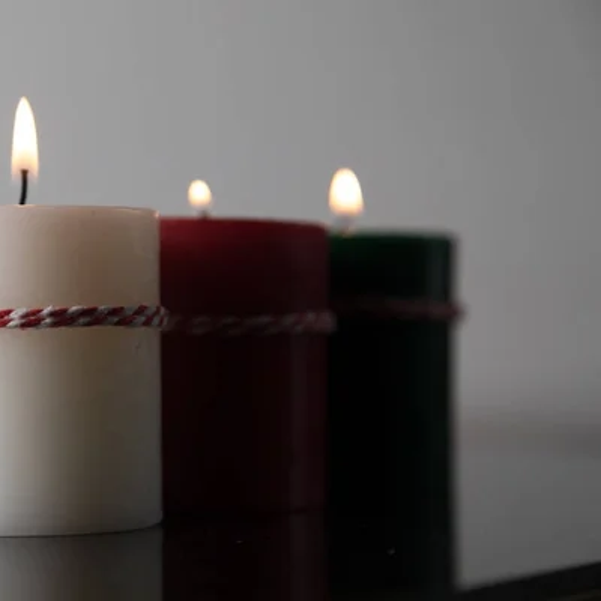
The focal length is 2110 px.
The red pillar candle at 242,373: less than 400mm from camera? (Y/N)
N

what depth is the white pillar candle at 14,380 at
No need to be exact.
roughly 509mm

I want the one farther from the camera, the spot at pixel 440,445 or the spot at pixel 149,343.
the spot at pixel 440,445

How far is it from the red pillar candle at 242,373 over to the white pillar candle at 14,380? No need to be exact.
roughly 79mm

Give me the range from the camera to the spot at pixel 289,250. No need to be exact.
roughly 569mm

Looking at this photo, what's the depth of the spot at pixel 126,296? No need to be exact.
roughly 524mm

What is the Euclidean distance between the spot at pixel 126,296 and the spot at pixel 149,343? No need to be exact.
roughly 16mm

